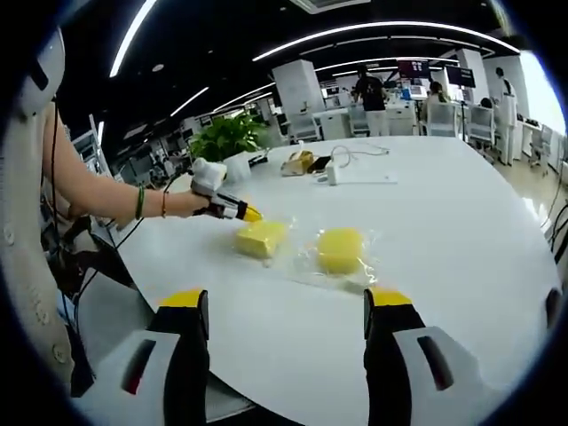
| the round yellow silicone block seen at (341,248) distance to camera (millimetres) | 288 |
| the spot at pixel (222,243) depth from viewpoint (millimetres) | 465 |
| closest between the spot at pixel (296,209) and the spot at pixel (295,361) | spot at pixel (295,361) |
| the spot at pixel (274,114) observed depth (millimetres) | 5212 |
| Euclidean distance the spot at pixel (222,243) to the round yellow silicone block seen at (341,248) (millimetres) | 312 |
